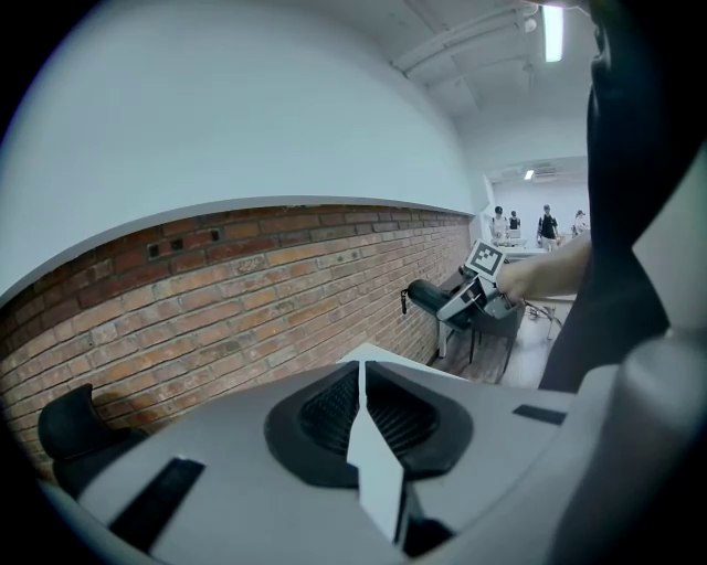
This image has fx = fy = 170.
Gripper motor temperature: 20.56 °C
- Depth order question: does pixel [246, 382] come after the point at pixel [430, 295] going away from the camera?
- yes
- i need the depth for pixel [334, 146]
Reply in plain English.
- From where the picture was taken, pixel [334, 146] is about 509 mm away.
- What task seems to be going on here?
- Someone seems to be using hand-held grippers, but the exact task isn't clear.
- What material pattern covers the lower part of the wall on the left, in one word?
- Brick
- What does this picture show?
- A fisheye view from a gripper shows a brick wall with a plain pale wall above it, a person's arm holding a device with a square marker, and several people in the background.
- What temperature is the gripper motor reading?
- 20.56 °C
